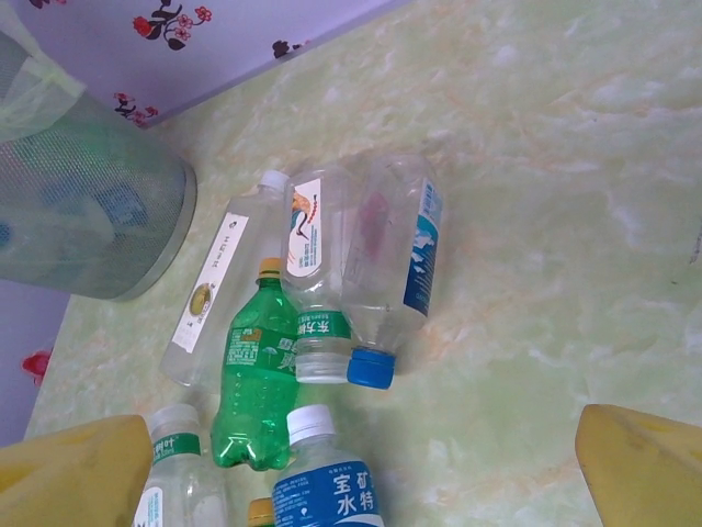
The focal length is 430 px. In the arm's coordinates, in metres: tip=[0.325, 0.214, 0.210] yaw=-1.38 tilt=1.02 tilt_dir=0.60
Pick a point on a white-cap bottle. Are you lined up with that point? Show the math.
White-cap bottle: at (324, 489)
Going straight down, the gripper lands at: (549, 456)
Gap right in the image ≈ -0.115 m
Gap up in the image ≈ -0.014 m
Image right, in the arm's axes = (cos(yaw), sin(yaw)) = (cos(-1.38), sin(-1.38)) = (0.190, -0.982)
Image up, in the arm's axes = (-sin(yaw), cos(yaw)) = (0.982, 0.190)
Move = gap right × image right + gap up × image up = -0.115 × (0.190, -0.982) + (-0.014) × (0.982, 0.190) = (-0.036, 0.110) m
New position = tip + move = (0.325, 0.214) + (-0.036, 0.110) = (0.289, 0.324) m
Distance to move = √((-0.036)² + 0.110²) = 0.116 m
Lined up (within 0.02 m)? 0.116 ≥ 0.02, so no
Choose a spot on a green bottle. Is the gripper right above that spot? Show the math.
Green bottle: at (258, 373)
Going straight down, the gripper lands at: (549, 456)
Gap right in the image ≈ -0.173 m
Gap up in the image ≈ 0.059 m
Image right, in the arm's axes = (cos(yaw), sin(yaw)) = (cos(-1.38), sin(-1.38)) = (0.190, -0.982)
Image up, in the arm's axes = (-sin(yaw), cos(yaw)) = (0.982, 0.190)
Move = gap right × image right + gap up × image up = -0.173 × (0.190, -0.982) + 0.059 × (0.982, 0.190) = (0.025, 0.181) m
New position = tip + move = (0.325, 0.214) + (0.025, 0.181) = (0.350, 0.395) m
Distance to move = √(0.025² + 0.181²) = 0.183 m
Lined up (within 0.02 m)? 0.183 ≥ 0.02, so no
